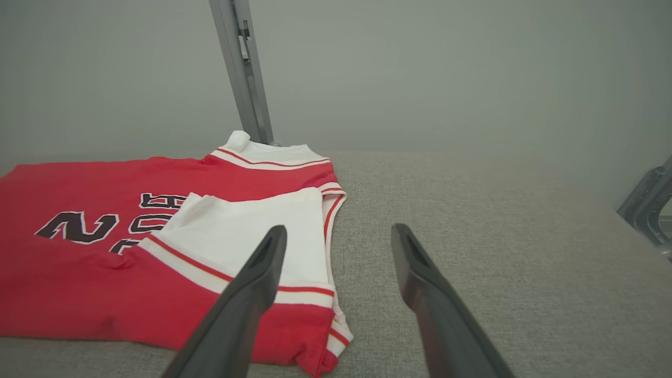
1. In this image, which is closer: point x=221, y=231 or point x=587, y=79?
That would be point x=221, y=231.
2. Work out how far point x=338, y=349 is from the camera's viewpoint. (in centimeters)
Depth: 15.0 cm.
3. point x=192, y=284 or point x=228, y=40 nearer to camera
Looks like point x=192, y=284.
